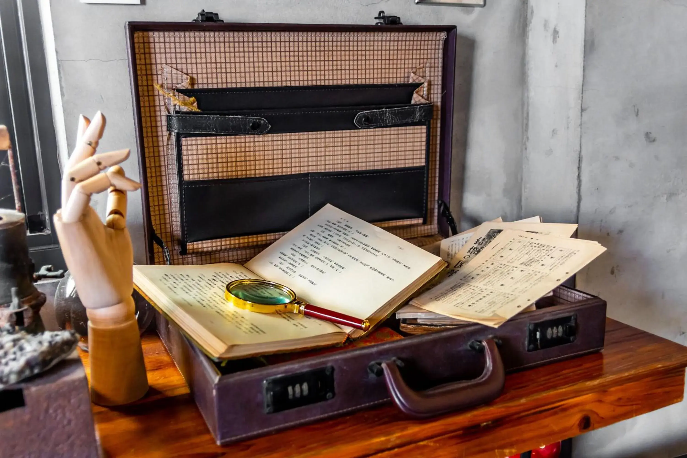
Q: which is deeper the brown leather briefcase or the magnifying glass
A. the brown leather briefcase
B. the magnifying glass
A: A
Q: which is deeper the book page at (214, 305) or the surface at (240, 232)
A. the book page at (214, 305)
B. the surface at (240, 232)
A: B
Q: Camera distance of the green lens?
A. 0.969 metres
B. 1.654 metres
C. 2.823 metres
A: A
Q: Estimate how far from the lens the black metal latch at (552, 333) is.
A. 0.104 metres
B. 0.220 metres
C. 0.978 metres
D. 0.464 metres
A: C
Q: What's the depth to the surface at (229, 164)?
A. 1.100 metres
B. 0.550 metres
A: A
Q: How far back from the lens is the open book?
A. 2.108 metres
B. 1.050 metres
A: B
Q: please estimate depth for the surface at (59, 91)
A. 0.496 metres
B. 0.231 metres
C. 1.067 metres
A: C
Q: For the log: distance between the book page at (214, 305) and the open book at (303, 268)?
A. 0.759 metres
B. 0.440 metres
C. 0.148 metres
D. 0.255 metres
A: C
